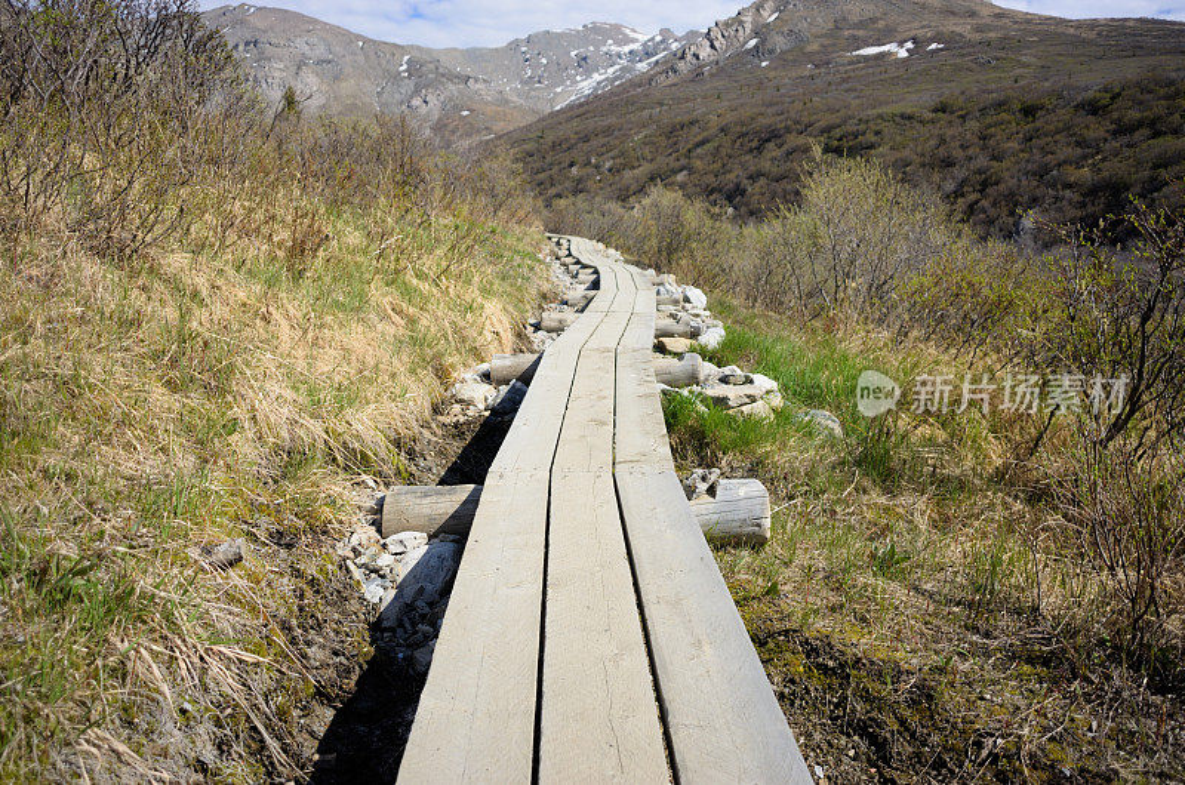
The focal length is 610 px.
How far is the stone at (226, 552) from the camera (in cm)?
202.9
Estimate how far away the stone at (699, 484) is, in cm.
300.8
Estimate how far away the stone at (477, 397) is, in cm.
454.7
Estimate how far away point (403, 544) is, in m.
2.740
